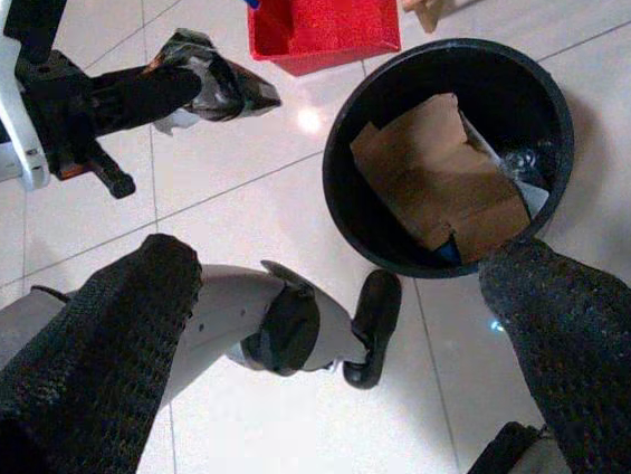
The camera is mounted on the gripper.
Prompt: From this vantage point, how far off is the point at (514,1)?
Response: It's 27.9 in away.

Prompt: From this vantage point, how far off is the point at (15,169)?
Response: It's 9.0 in away.

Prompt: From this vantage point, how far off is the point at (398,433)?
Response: It's 27.5 in away.

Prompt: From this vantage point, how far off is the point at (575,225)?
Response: It's 24.7 in away.

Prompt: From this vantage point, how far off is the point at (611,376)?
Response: It's 2.6 in away.

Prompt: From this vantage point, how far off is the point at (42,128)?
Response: It's 9.2 in away.

